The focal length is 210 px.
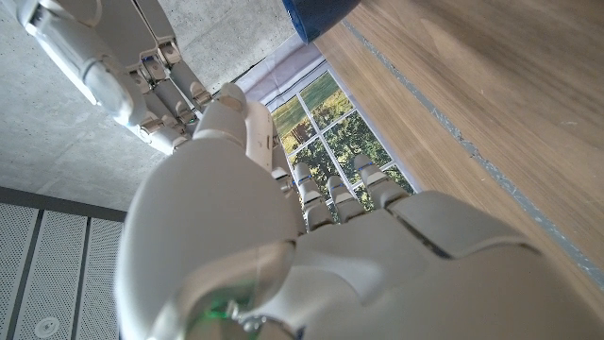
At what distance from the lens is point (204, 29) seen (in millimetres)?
868

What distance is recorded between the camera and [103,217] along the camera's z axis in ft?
4.143

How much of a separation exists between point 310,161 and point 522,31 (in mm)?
535

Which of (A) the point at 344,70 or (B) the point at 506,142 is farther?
(A) the point at 344,70

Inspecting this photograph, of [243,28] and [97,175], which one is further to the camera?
[97,175]

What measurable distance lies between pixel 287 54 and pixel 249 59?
0.218m

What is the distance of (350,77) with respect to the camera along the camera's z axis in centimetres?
58.4

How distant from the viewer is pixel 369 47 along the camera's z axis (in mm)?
373

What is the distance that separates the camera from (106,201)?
4.224 feet

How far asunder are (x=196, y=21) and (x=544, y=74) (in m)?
1.031

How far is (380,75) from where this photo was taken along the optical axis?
0.385 metres

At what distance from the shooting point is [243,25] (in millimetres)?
907

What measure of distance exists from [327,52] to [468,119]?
0.550m

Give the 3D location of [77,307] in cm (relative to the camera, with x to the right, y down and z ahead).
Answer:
(-105.0, 57.9, 100.5)

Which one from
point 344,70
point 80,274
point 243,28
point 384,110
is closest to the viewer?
point 384,110

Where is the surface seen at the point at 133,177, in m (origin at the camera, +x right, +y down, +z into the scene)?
(-0.960, 0.008, 1.230)

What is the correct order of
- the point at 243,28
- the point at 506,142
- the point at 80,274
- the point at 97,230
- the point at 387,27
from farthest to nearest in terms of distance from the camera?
the point at 97,230
the point at 80,274
the point at 243,28
the point at 387,27
the point at 506,142

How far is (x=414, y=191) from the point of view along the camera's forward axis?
505mm

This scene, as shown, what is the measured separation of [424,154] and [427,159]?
1.2cm

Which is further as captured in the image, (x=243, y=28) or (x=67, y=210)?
(x=67, y=210)

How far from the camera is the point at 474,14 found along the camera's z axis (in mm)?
165

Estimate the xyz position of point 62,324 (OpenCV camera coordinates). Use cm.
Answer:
(-105.5, 61.4, 94.5)

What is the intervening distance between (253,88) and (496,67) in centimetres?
86.2
